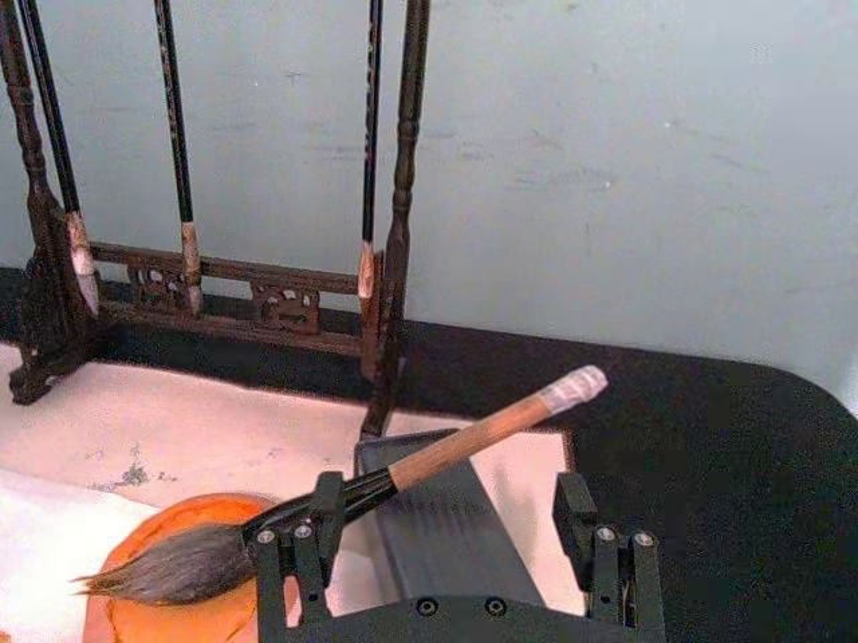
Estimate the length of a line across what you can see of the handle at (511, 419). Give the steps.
Physical span ≈ 11.5 cm
Edge pixels: (392, 480), (603, 374)
Apparent span = √((603 - 392)² + (480 - 374)²) = 236 px
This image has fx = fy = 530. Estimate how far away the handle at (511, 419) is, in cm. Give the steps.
Distance from the camera = focal length × physical span / apparent span = 530 × 11.5 / 236 = 25.8 cm
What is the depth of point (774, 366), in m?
0.51
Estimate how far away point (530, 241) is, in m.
0.49
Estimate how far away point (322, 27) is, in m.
0.43
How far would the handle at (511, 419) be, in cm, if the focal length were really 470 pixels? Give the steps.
Distance from the camera = focal length × physical span / apparent span = 470 × 11.5 / 236 = 22.9 cm
